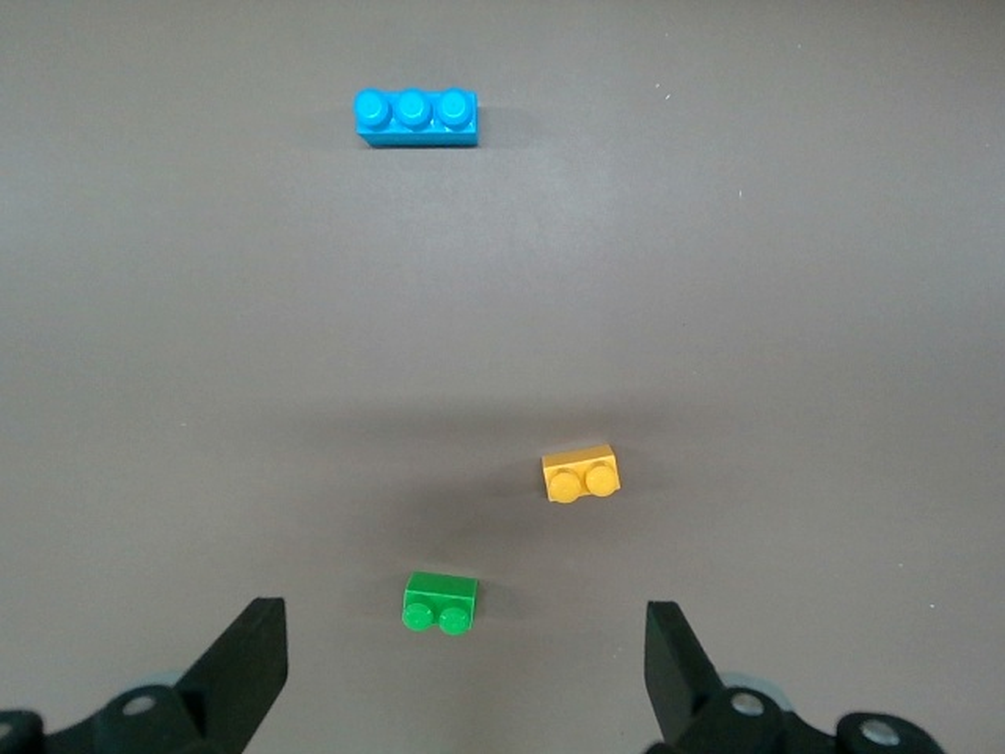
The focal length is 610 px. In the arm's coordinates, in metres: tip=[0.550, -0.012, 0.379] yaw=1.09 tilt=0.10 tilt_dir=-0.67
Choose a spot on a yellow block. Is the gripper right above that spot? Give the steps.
Yellow block: at (577, 472)
Going straight down, the gripper lands at: (503, 374)
Offset right in the image: about 0.060 m
Offset up in the image: about -0.077 m
Image right, in the arm's axes = (cos(yaw), sin(yaw)) = (cos(1.09), sin(1.09)) = (0.462, 0.887)
Image up, in the arm's axes = (-sin(yaw), cos(yaw)) = (-0.887, 0.462)
Move = offset right * image right + offset up * image up = 0.060 * (0.462, 0.887) + (-0.077) * (-0.887, 0.462) = (0.096, 0.018) m
New position = tip + move = (0.550, -0.012) + (0.096, 0.018) = (0.646, 0.006) m
Distance to move = sqrt(0.096^2 + 0.018^2) = 0.098 m
Lined up (within 0.02 m)? 0.098 >= 0.02, so no
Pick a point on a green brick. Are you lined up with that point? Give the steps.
Green brick: at (437, 597)
Going straight down, the gripper lands at: (503, 374)
Offset right in the image: about -0.063 m
Offset up in the image: about -0.193 m
Image right, in the arm's axes = (cos(yaw), sin(yaw)) = (cos(1.09), sin(1.09)) = (0.462, 0.887)
Image up, in the arm's axes = (-sin(yaw), cos(yaw)) = (-0.887, 0.462)
Move = offset right * image right + offset up * image up = -0.063 * (0.462, 0.887) + (-0.193) * (-0.887, 0.462) = (0.142, -0.145) m
New position = tip + move = (0.550, -0.012) + (0.142, -0.145) = (0.692, -0.157) m
Distance to move = sqrt(0.142^2 + (-0.145)^2) = 0.203 m
Lined up (within 0.02 m)? 0.203 >= 0.02, so no
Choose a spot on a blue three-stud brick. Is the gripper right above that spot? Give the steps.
Blue three-stud brick: at (413, 117)
Going straight down, the gripper lands at: (503, 374)
Offset right in the image: about -0.063 m
Offset up in the image: about 0.207 m
Image right, in the arm's axes = (cos(yaw), sin(yaw)) = (cos(1.09), sin(1.09)) = (0.462, 0.887)
Image up, in the arm's axes = (-sin(yaw), cos(yaw)) = (-0.887, 0.462)
Move = offset right * image right + offset up * image up = -0.063 * (0.462, 0.887) + 0.207 * (-0.887, 0.462) = (-0.213, 0.040) m
New position = tip + move = (0.550, -0.012) + (-0.213, 0.040) = (0.337, 0.028) m
Distance to move = sqrt((-0.213)^2 + 0.040^2) = 0.217 m
Lined up (within 0.02 m)? 0.217 >= 0.02, so no
